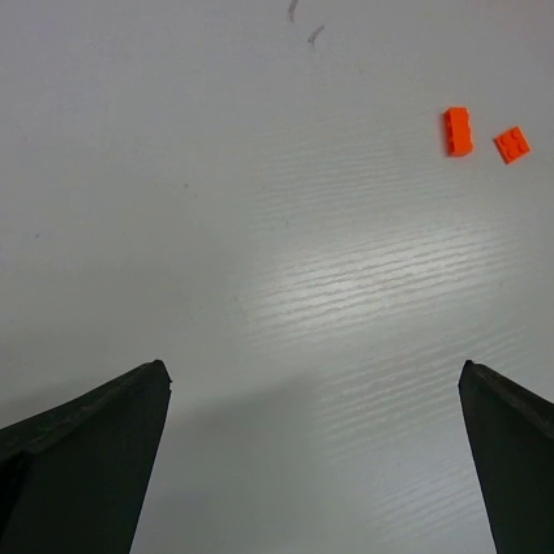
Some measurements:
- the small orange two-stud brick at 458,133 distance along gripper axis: 16.1 cm
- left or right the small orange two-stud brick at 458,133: right
